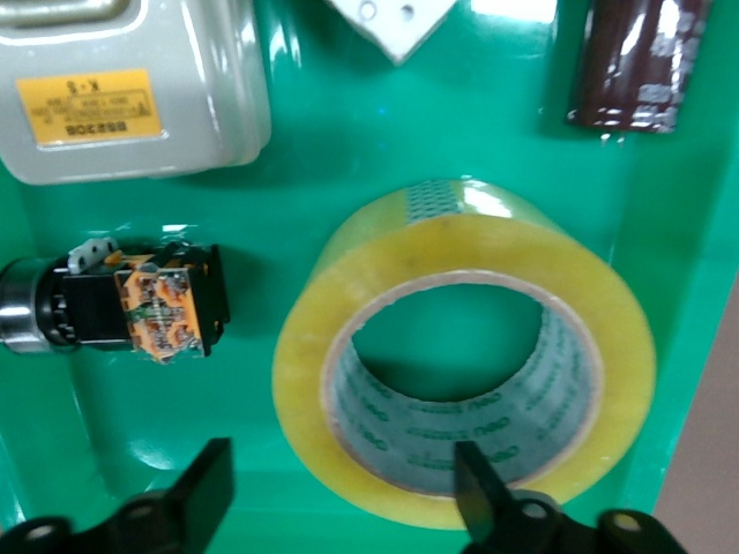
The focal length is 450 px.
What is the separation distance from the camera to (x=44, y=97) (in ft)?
0.325

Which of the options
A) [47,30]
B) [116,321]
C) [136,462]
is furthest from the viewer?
[136,462]

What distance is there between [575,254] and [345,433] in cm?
8.4

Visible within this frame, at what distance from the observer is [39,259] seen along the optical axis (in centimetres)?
15.3

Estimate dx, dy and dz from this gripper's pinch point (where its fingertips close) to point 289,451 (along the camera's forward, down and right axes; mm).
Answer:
(39, 15, -28)

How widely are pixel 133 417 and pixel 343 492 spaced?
0.111m

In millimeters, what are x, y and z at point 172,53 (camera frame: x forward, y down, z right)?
(96, -49, -43)

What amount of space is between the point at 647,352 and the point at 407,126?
101 millimetres

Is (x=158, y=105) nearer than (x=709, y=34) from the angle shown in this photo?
Yes

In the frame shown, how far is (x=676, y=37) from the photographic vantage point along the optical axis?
114 mm

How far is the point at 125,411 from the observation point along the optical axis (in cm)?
19.7

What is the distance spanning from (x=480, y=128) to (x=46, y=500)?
0.228 meters

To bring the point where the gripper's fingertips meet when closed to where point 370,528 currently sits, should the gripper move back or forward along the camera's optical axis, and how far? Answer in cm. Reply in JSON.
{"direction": "forward", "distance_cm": 4.7}

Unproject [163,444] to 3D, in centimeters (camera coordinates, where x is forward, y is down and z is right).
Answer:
(20.4, 7.5, -9.6)

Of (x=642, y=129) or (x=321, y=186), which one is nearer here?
(x=642, y=129)

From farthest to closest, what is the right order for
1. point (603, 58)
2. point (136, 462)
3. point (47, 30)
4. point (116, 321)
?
point (136, 462)
point (116, 321)
point (603, 58)
point (47, 30)

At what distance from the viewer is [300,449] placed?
0.136 metres

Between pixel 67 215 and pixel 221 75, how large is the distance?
99mm

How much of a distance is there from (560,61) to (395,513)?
15.6 centimetres

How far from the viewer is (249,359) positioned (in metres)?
0.185

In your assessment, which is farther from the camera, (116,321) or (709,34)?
(116,321)

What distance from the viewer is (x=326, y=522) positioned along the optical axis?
0.698ft

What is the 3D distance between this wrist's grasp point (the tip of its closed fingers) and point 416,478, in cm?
2.8

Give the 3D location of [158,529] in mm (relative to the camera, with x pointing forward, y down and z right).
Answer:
(100, 56, -48)

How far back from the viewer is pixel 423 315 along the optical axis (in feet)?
0.574

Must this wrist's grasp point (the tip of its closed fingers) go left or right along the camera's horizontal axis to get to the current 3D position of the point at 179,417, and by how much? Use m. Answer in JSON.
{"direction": "left", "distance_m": 0.076}

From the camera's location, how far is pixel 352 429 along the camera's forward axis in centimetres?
14.4
